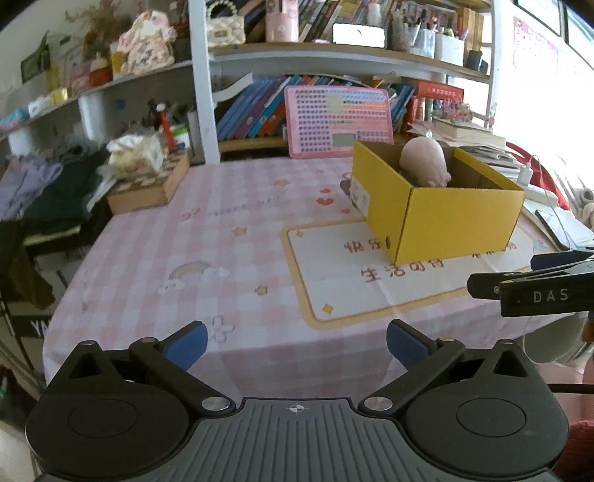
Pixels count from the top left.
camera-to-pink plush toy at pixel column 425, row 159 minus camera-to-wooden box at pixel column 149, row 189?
Looks like -8 centimetres.

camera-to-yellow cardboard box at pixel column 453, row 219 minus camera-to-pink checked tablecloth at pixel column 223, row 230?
Looks like -12 centimetres.

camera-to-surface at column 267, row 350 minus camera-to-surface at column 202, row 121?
Looks like -37 centimetres.

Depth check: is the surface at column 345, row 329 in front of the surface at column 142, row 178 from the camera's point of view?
Yes

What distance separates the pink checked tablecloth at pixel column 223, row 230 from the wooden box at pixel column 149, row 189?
It comes to 22 centimetres.

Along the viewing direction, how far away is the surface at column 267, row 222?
The surface at column 267, row 222 sits about 47 centimetres away.

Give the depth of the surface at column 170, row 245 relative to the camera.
It's about 42 centimetres away.

